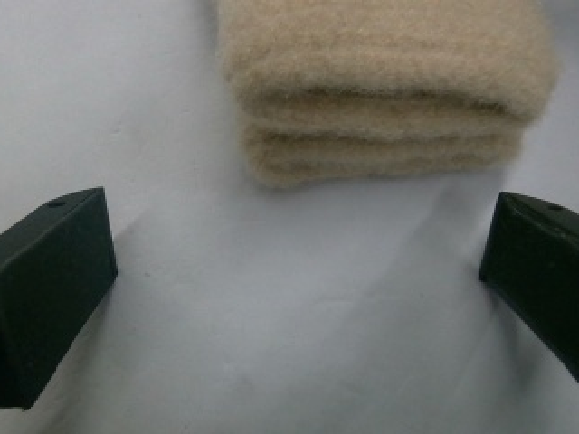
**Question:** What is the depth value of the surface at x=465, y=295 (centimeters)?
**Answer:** It's roughly 9.8 centimetres from the lens.

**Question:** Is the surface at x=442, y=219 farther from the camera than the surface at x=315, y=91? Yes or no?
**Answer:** Yes.

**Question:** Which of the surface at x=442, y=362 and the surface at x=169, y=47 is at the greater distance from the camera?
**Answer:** That's the surface at x=169, y=47.

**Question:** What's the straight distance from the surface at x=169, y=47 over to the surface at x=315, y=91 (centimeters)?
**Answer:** Close to 7.5 centimetres.

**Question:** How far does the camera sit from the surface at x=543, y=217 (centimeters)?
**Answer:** Looks like 7.2 centimetres.

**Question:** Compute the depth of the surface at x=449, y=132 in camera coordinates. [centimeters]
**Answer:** That's 8.3 centimetres.

